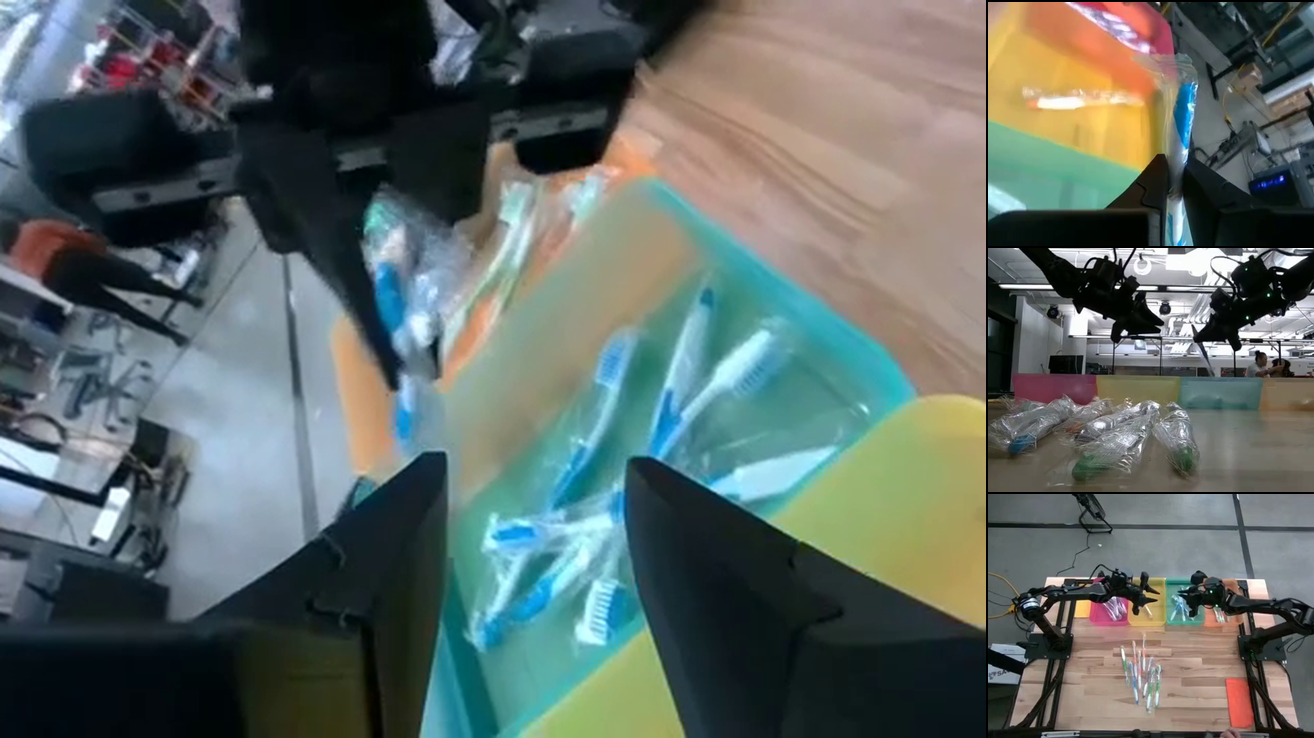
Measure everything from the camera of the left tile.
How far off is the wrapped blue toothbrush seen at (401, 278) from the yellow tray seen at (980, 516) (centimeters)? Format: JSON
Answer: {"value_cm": 20.6}
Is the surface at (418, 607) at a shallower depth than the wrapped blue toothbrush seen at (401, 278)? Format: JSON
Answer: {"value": true}
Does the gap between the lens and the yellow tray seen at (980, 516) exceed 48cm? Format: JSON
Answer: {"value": false}
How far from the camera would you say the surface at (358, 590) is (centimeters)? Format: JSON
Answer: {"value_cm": 6.2}
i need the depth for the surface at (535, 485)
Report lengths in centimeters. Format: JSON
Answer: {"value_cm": 38.8}
